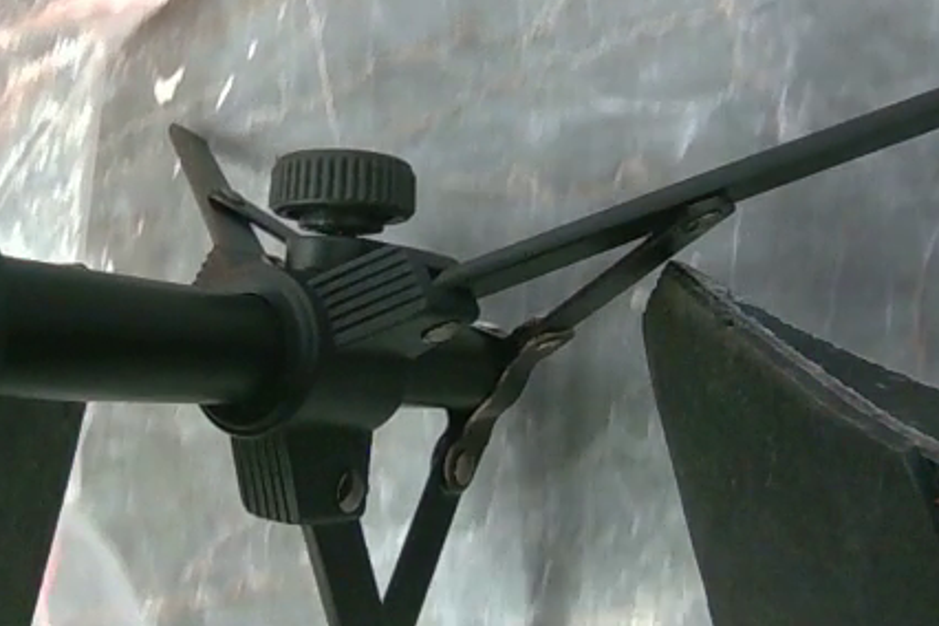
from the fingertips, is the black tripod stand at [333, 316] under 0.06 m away yes
